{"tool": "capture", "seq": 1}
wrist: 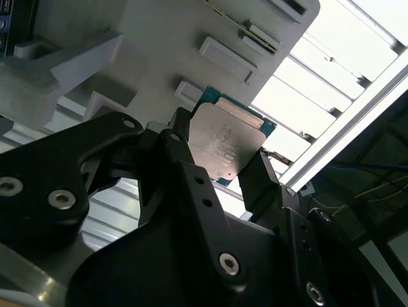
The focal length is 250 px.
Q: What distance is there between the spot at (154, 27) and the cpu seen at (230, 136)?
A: 154 mm
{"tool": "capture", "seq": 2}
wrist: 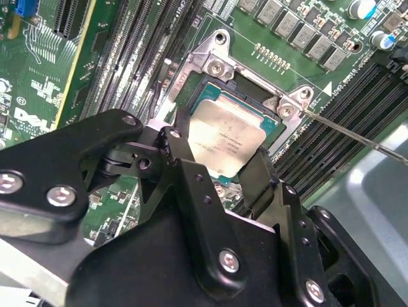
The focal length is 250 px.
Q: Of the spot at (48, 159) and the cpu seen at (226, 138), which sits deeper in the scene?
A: The cpu seen at (226, 138)
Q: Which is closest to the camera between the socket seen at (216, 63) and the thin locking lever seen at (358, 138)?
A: The socket
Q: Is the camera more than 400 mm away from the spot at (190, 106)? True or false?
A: False
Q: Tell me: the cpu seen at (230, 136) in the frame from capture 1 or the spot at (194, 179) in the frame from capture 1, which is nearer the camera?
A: The spot at (194, 179) in the frame from capture 1
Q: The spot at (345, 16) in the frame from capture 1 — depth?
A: 229 mm
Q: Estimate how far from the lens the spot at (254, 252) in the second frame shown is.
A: 78 mm
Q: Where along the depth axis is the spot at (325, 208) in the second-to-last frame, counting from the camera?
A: 1441 mm
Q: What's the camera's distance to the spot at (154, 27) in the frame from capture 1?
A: 232 mm
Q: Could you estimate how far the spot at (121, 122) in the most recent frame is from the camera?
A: 101 mm
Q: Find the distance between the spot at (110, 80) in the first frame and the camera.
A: 259 mm
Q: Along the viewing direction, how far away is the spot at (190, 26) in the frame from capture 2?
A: 124 mm
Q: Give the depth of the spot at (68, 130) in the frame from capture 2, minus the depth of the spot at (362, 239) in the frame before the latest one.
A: -1480 mm
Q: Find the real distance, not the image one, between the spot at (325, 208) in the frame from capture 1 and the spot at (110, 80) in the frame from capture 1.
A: 1481 mm
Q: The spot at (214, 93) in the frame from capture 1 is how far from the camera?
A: 132 mm
